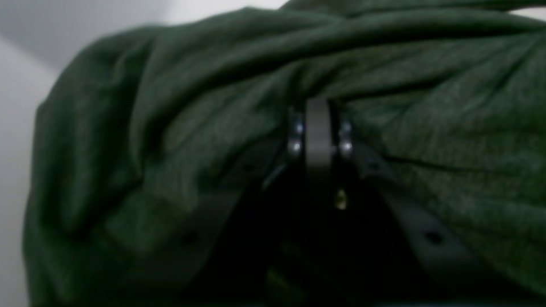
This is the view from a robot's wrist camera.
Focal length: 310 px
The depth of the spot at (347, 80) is 12.0 cm.
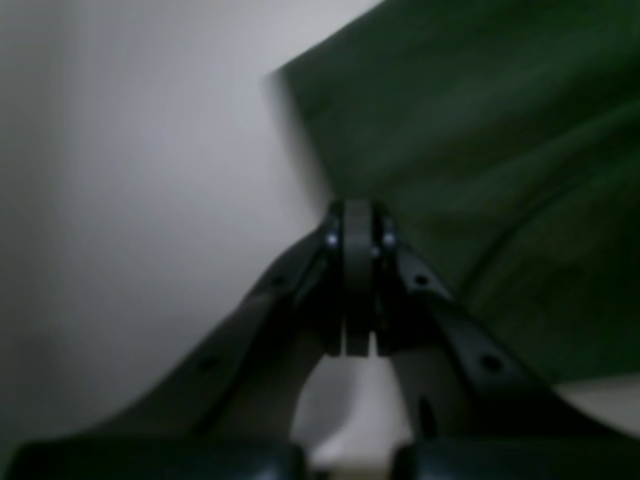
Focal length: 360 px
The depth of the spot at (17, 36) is 25.7 cm.
